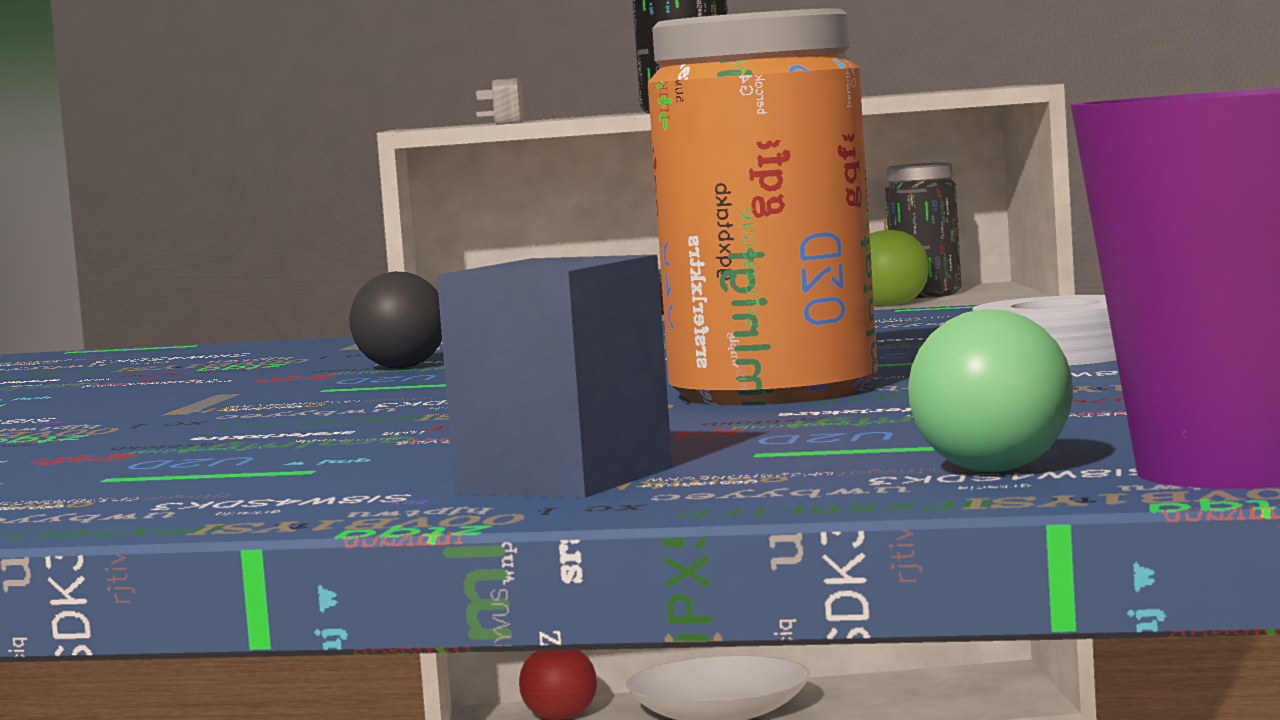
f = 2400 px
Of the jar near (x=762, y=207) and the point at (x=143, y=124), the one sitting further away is the point at (x=143, y=124).
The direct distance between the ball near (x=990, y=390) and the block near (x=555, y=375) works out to eleven centimetres.
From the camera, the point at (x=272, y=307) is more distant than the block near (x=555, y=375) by four hundred sixty-eight centimetres.
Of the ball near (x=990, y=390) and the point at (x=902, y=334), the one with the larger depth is the point at (x=902, y=334).
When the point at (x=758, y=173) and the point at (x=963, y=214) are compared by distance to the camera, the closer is the point at (x=758, y=173).
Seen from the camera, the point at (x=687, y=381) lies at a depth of eighty-one centimetres.
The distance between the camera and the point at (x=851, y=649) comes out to two hundred forty-two centimetres.
